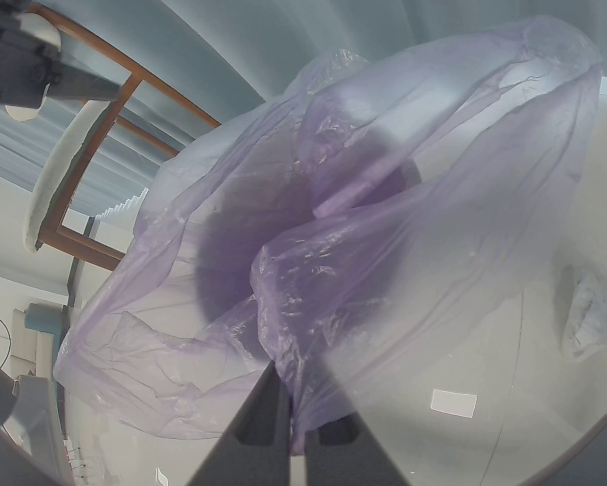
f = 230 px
Operator: From this vantage point, how far off is point (118, 145), in cm? Answer in a sentence.
Robot: It's roughly 66.0 cm from the lens.
Operator: Report the depth value at point (297, 44). Give it in cm. Answer in a sentence.
Robot: That's 35.1 cm.
Operator: Could you figure out which of point (467, 373) and point (319, 30) is farther away? Answer in a sentence.
Robot: Point (319, 30), it's more distant.
Operator: From the camera, how far is point (473, 392), in cm? Answer in a sentence.
Robot: I'd estimate 22.2 cm.
Operator: Depth estimate for point (321, 42), please. Give it in cm. Tell me briefly.
Robot: Looks like 36.1 cm.
